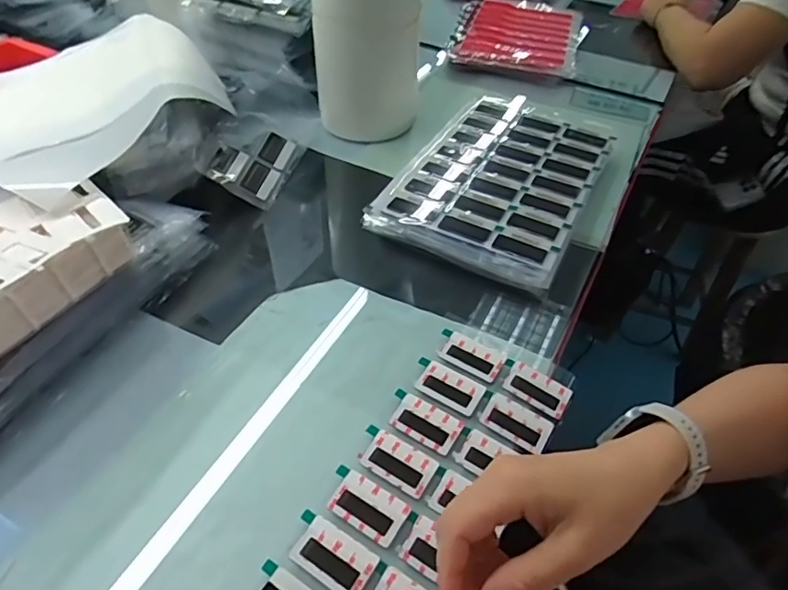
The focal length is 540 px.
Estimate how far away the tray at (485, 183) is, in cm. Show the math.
Endpoints: (364, 208), (548, 290)
Actual size ≈ 24.5 cm
Size in the image = √((548 - 364)² + (290 - 208)²) = 201 px
Distance from the camera = focal length × actual size / size in the image = 540 × 24.5 / 201 = 65.8 cm
